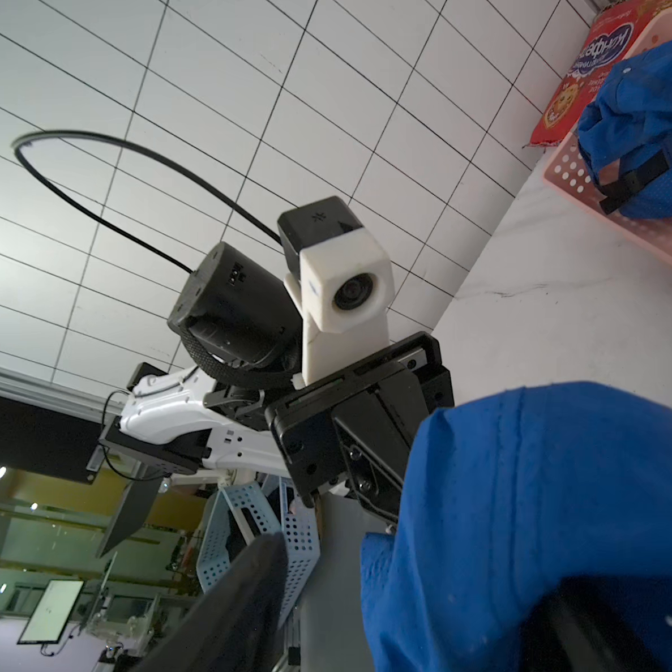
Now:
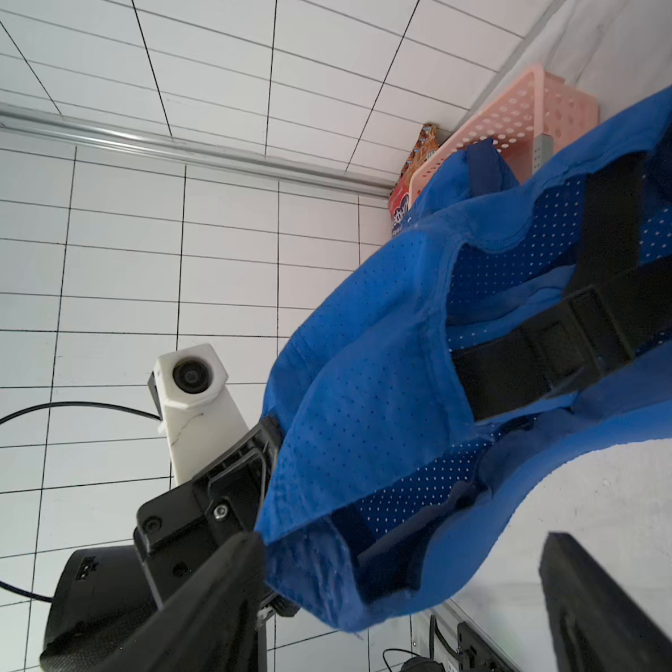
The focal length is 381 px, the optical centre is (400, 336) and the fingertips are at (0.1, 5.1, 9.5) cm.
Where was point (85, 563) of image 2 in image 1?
[234, 267]
